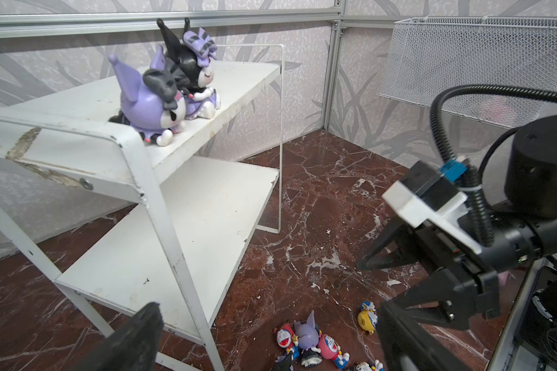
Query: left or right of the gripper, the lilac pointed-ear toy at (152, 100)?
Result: Left, that's it.
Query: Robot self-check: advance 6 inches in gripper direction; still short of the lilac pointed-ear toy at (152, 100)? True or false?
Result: False
